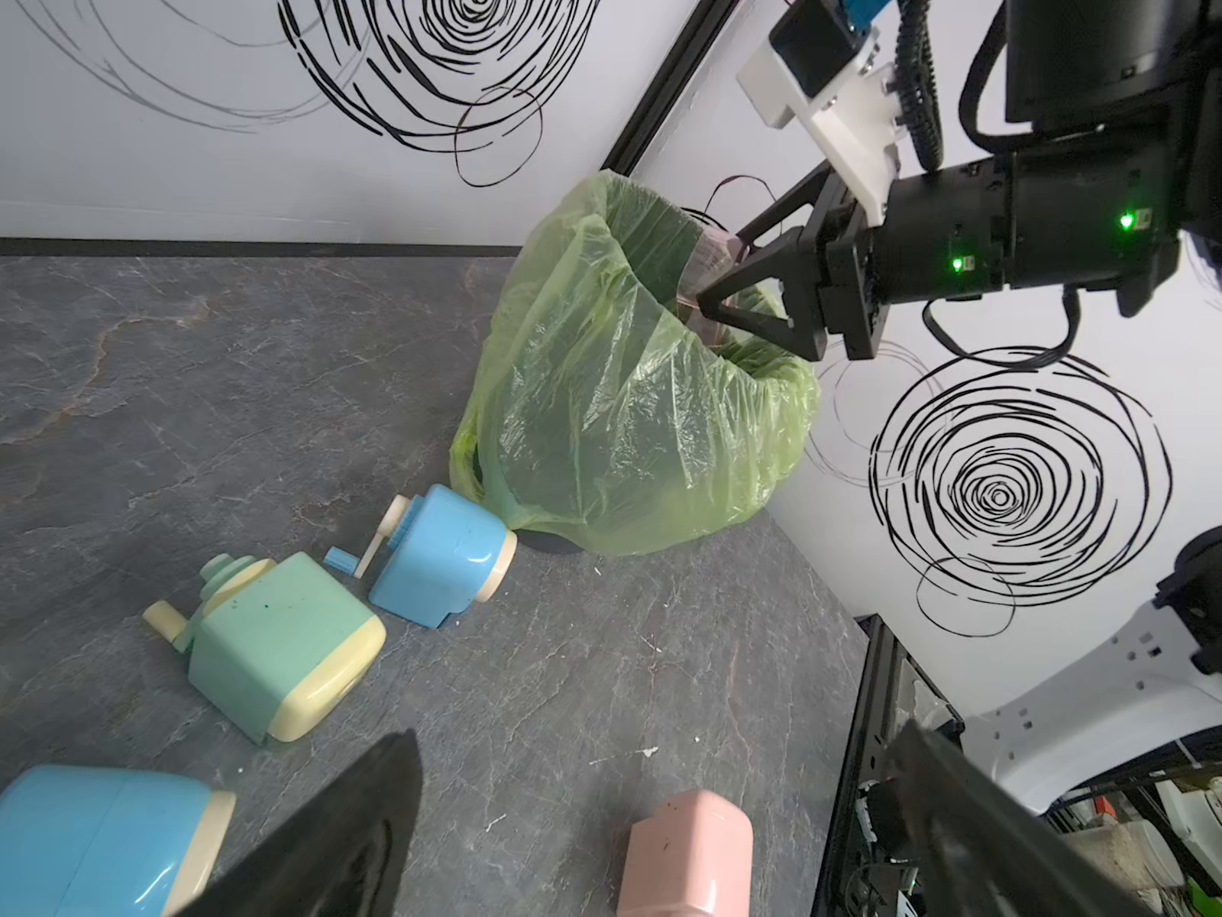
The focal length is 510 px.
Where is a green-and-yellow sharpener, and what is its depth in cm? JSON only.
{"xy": [280, 638], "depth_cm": 23.7}
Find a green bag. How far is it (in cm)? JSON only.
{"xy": [632, 437], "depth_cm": 29.5}
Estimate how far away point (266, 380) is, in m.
0.386
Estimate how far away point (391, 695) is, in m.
0.324
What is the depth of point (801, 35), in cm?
20.9
